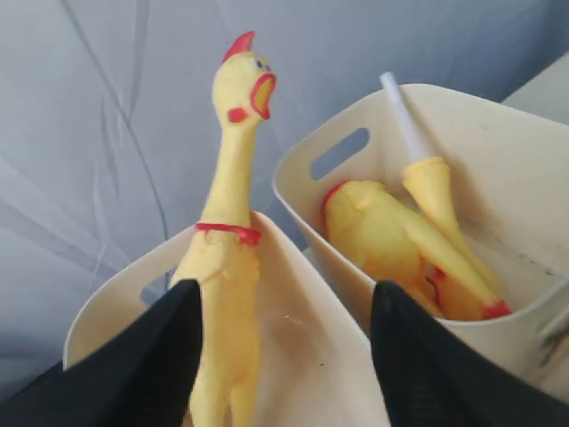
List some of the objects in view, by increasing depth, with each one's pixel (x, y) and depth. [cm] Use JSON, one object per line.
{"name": "yellow rubber chicken", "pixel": [220, 254], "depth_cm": 32.5}
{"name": "yellow rubber chicken", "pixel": [385, 238], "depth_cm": 35.7}
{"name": "beige storage bin", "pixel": [509, 167], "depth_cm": 37.4}
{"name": "beige storage bin", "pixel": [317, 369], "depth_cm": 39.1}
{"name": "white plastic stick", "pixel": [418, 149], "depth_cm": 41.1}

